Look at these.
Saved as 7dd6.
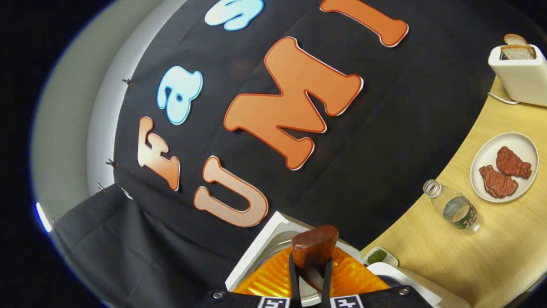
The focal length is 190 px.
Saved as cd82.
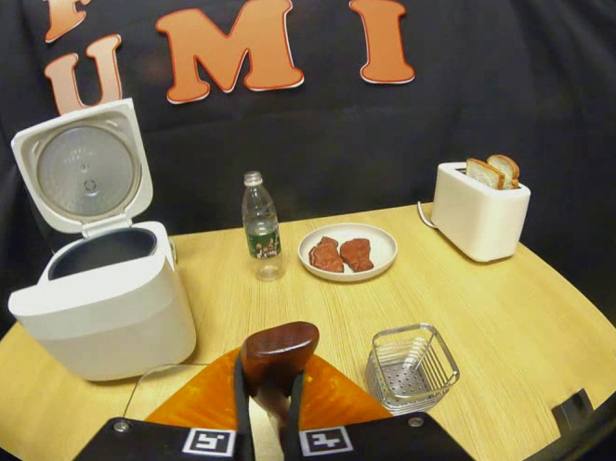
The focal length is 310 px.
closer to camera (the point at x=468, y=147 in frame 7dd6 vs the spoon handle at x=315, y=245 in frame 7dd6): The spoon handle at x=315, y=245 in frame 7dd6
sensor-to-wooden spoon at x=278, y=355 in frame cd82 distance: 10 cm
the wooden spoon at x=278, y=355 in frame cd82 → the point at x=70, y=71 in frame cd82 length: 102 cm
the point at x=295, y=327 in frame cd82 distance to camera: 11 cm
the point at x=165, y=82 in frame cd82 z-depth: 64 cm
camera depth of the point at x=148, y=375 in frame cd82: 34 cm
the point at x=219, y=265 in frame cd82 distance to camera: 63 cm
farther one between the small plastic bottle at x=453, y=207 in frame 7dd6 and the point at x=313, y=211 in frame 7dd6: The point at x=313, y=211 in frame 7dd6
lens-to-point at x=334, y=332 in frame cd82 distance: 42 cm
